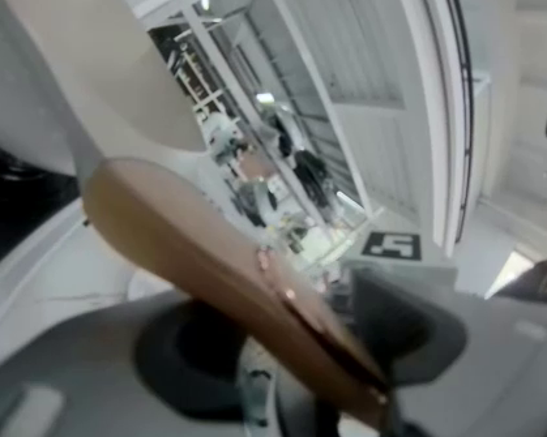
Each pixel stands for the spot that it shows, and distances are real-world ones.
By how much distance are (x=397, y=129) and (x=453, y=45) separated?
1.133 m

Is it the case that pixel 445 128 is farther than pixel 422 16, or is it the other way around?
pixel 445 128

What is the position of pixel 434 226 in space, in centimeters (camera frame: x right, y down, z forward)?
(203.5, 18.8, 206.1)

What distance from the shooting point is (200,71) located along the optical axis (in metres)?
4.269

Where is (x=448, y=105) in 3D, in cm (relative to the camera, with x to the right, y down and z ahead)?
(146.6, -90.4, 107.6)

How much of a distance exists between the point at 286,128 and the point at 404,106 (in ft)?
4.177

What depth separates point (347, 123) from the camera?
2.597 meters

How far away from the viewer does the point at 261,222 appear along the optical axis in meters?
1.388

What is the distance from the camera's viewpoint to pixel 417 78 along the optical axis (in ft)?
3.140

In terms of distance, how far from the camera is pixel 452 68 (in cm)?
83.1

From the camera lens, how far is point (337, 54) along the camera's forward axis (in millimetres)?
1706

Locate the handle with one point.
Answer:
(210,260)

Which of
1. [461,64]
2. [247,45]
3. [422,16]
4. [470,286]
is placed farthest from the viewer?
[247,45]

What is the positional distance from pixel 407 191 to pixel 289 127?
7.745 feet

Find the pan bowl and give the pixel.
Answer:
(28, 13)

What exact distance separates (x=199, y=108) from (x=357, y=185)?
16.734 ft

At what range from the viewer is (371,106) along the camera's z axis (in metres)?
1.671

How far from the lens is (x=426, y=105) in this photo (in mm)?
1060

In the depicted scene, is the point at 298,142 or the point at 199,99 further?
the point at 199,99
